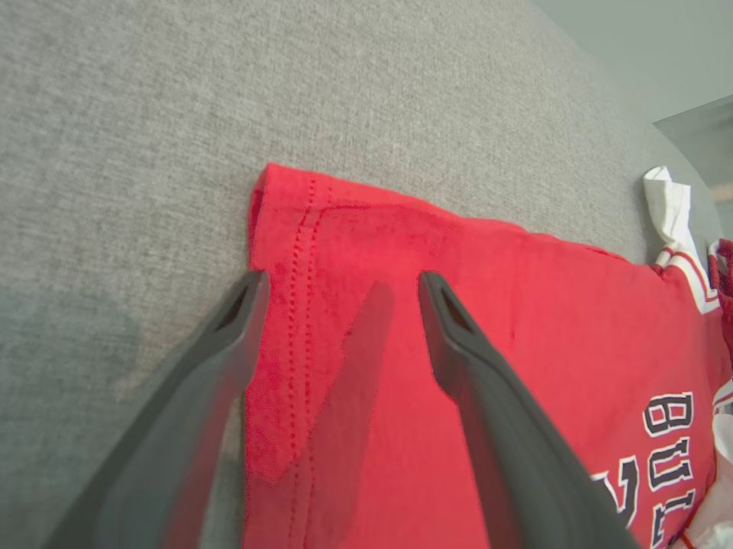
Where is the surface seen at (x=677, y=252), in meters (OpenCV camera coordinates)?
(0.196, -0.014, 0.248)

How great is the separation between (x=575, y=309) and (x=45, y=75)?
20.7cm

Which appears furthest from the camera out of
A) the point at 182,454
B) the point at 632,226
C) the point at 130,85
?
the point at 632,226

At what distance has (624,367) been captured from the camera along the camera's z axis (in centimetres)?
20.1

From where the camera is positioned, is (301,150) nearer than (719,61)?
Yes

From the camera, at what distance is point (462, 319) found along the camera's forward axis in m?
0.09

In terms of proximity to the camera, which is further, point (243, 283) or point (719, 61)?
point (719, 61)

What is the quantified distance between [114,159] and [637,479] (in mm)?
269

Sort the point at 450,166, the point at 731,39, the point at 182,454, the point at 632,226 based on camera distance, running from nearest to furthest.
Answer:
the point at 182,454 → the point at 450,166 → the point at 632,226 → the point at 731,39

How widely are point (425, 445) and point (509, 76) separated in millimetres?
174

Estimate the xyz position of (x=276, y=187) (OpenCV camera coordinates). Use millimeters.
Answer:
(-24, -23, 97)

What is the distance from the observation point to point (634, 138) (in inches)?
11.61

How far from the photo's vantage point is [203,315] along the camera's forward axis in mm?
87

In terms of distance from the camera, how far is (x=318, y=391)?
0.10m

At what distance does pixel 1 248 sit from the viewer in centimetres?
6.5

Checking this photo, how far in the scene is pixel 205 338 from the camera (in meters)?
0.08

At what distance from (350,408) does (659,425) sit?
0.21 metres

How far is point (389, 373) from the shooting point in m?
0.12

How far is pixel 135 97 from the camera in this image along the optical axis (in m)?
0.08

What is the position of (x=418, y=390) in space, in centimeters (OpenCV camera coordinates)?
(1.6, 3.7, 12.2)

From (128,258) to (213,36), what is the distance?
6.5 cm

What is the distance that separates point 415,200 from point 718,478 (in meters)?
0.29
